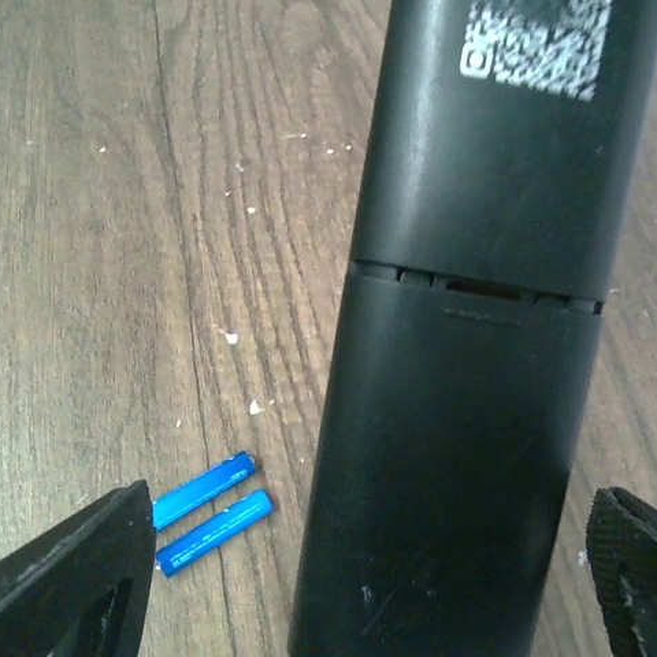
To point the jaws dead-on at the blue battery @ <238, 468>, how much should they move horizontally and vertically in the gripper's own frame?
left: 2.3 inches, down: 2.5 inches
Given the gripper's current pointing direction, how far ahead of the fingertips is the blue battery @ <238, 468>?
3.6 inches
